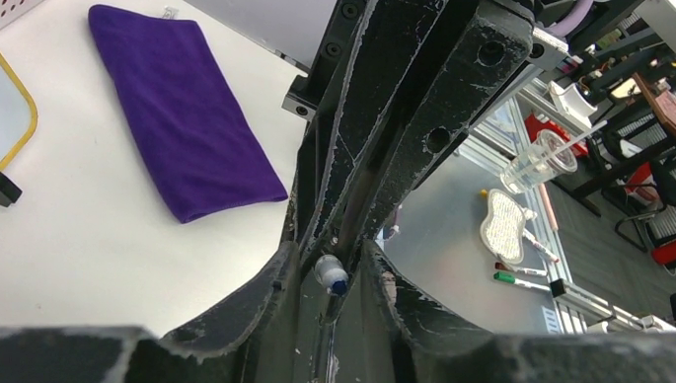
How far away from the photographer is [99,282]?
0.363 m

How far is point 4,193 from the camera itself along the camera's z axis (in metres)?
0.338

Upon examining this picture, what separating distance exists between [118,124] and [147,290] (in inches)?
7.49

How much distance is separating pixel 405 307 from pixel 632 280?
349.8cm

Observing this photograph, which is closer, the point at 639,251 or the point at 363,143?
the point at 363,143

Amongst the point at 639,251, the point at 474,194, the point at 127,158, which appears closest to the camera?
the point at 127,158

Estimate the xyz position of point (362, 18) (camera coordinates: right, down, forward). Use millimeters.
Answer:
(8, -57, 139)

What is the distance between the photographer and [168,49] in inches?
21.17

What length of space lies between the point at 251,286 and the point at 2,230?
35.5cm

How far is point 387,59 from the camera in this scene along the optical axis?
0.451 ft

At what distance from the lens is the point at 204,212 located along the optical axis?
0.441 meters

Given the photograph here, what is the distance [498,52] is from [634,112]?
3.828m

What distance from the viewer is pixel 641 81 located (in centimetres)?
277.9

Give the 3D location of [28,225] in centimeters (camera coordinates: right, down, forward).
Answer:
(-26.4, 2.9, 35.6)

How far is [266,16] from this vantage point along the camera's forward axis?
2.364 ft

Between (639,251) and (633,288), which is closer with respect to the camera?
(633,288)

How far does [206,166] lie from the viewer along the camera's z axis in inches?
18.59

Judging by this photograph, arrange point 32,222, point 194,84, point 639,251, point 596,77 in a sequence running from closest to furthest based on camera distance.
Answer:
point 32,222
point 194,84
point 596,77
point 639,251

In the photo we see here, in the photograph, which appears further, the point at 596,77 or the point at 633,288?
the point at 633,288

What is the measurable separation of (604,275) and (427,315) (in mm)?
3177

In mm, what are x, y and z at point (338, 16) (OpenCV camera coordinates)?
(0, -64, 155)

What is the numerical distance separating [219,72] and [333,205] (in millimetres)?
479

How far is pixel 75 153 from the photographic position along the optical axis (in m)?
0.414
